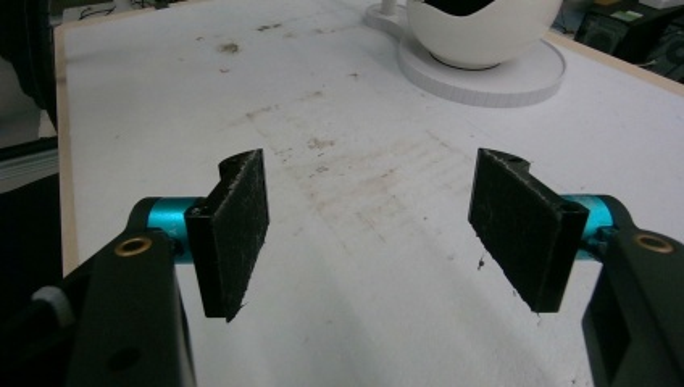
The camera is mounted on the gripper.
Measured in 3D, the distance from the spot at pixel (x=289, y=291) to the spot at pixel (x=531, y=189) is 141 mm.
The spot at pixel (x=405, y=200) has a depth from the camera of 238 mm.
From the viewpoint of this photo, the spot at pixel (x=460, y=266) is 202 mm away.
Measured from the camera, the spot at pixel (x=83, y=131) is 296 mm away.
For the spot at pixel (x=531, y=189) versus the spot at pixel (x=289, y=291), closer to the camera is the spot at pixel (x=531, y=189).
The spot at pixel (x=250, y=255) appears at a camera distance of 99 mm.
